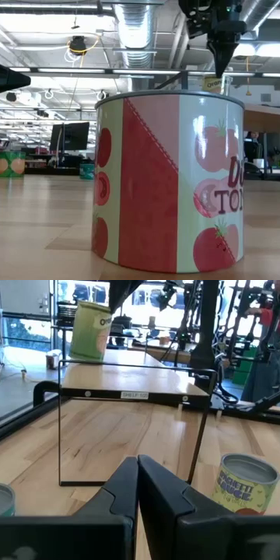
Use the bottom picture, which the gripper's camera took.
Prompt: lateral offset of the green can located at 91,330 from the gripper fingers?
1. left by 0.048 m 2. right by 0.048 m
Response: 1. left by 0.048 m

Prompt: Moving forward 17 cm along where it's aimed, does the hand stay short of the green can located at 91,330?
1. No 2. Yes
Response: 2. Yes

